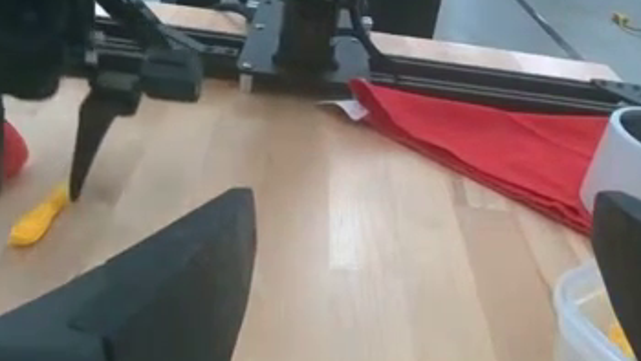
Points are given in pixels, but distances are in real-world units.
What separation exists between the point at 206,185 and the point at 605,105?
17.12 inches

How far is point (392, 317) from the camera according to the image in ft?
1.159

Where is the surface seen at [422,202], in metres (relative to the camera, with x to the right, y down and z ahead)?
(0.078, 0.016, 0.452)

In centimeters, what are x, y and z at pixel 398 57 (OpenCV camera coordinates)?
(8.6, -13.5, 63.5)

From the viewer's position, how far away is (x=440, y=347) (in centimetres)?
33.9

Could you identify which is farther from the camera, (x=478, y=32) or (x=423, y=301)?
(x=478, y=32)

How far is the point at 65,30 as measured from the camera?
28.6 cm

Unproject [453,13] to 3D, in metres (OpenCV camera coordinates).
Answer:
(0.759, -0.949, 3.262)

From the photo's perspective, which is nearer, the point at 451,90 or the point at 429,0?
the point at 451,90

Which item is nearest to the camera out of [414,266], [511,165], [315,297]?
[315,297]

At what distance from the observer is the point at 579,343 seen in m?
0.271

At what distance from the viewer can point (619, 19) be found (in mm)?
3636

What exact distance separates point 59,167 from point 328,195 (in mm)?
192

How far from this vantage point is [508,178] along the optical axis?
1.582 ft

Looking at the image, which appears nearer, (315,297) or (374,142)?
(315,297)

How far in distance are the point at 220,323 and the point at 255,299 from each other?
26.0cm

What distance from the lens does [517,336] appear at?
35.2cm

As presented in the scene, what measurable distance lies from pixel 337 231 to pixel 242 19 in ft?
1.256

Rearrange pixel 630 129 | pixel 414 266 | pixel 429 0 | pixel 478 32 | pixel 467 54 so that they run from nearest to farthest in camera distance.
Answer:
1. pixel 414 266
2. pixel 630 129
3. pixel 467 54
4. pixel 429 0
5. pixel 478 32

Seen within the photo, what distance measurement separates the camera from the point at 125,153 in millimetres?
454

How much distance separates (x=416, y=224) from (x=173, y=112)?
9.13 inches

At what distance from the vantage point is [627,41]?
3308 millimetres

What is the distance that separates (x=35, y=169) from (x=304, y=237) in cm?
19.4
